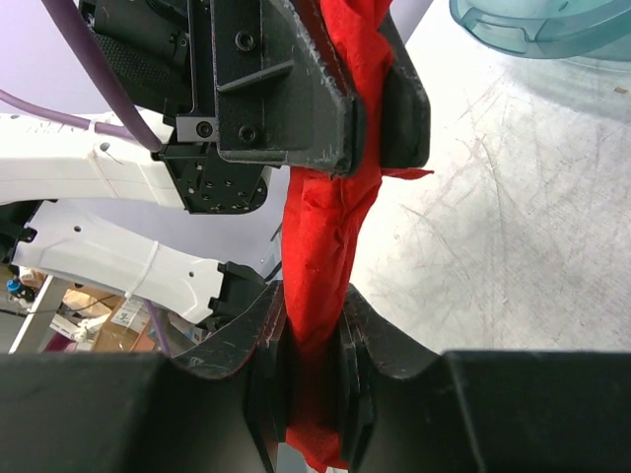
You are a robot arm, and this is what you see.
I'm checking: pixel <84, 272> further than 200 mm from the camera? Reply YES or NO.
YES

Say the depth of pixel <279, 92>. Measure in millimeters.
108 mm

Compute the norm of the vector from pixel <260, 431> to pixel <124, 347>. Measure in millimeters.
864 mm

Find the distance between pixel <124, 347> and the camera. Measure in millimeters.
823 mm

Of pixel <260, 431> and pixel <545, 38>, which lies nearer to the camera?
pixel <260, 431>

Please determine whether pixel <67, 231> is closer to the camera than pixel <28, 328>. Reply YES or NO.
YES

